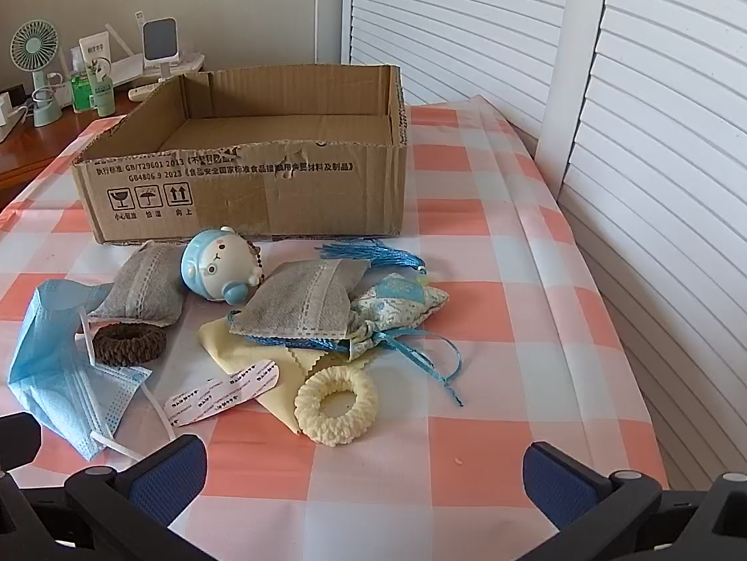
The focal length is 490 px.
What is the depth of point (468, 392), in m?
0.266
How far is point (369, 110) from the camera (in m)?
0.526
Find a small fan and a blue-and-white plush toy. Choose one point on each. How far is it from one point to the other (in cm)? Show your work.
Small fan: pixel (36, 43), depth ≈ 64.7 cm
Blue-and-white plush toy: pixel (219, 264), depth ≈ 29.1 cm
Gap across the image ≈ 71.7 cm
Depth gap = 64.7 − 29.1 = 35.6 cm
Straight-line distance = √(gap across the image² + depth gap²) = √(71.7² + 35.6²) = 80.1 cm
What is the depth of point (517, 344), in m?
0.292
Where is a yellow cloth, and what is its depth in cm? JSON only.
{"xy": [234, 354], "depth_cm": 27.6}
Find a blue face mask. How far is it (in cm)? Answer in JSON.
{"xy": [79, 399], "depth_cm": 23.5}
